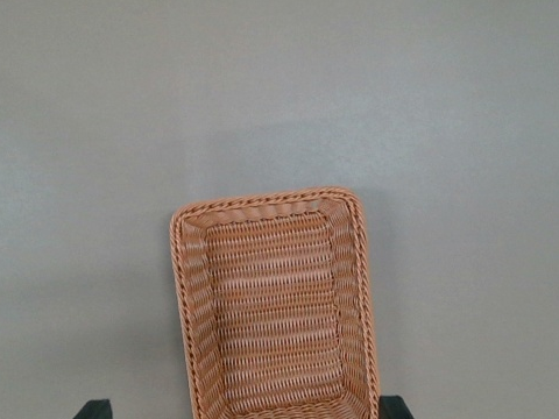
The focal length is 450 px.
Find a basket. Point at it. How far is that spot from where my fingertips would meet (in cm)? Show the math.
Where the fingertips would meet: pixel (246, 405), depth ≈ 16.4 cm
Basket: pixel (271, 279), depth ≈ 62.9 cm
Ahead = object depth - fingertip depth = 62.9 - 16.4 = 46.5 cm
Right of the fingertips ≈ 0.4 cm
Down from the fingertips ≈ -0.6 cm
Distance = √(ahead² + right² + down²) = √(46.5² + 0.4² + (-0.6)²) = 46.5 cm
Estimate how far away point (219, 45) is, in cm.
59.9
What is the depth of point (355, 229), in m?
0.564
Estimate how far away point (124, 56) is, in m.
0.599
